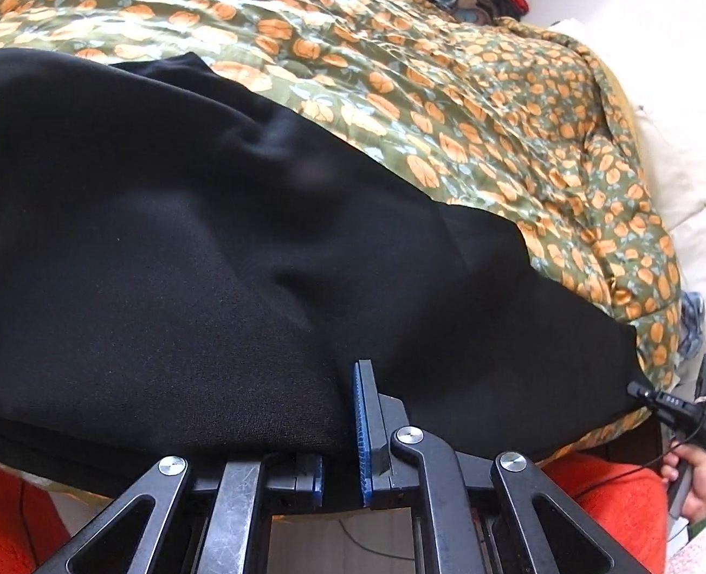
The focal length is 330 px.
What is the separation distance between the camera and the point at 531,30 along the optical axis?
95.3 centimetres

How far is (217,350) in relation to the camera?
9.1cm

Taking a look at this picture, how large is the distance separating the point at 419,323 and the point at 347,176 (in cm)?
9.6

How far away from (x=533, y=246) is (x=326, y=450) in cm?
34.0

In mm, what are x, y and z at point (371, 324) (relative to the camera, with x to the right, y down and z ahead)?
(9, 17, 151)

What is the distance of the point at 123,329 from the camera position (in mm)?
87

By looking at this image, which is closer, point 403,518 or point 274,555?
point 274,555

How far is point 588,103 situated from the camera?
71.8 cm

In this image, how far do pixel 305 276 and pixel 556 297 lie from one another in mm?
257

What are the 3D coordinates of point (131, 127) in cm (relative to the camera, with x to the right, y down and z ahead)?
(-10.5, -7.6, 12.0)

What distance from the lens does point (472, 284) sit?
8.01 inches

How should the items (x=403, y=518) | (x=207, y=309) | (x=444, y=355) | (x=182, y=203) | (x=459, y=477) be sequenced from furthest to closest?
(x=403, y=518)
(x=444, y=355)
(x=182, y=203)
(x=207, y=309)
(x=459, y=477)

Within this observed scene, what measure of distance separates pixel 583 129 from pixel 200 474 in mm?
1093

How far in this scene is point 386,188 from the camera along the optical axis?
0.211 m

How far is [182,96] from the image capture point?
139mm

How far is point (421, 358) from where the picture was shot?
0.533 ft

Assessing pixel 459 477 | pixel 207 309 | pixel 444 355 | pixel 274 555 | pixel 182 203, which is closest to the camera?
pixel 459 477

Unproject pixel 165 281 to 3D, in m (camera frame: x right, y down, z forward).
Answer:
(-0.065, -0.002, 0.104)

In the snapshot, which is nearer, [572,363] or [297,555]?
[572,363]

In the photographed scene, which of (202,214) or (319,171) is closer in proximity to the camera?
(202,214)

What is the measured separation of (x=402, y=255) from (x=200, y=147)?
0.395ft

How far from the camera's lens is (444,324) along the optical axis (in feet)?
0.580

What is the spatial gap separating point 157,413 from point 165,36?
0.317 metres
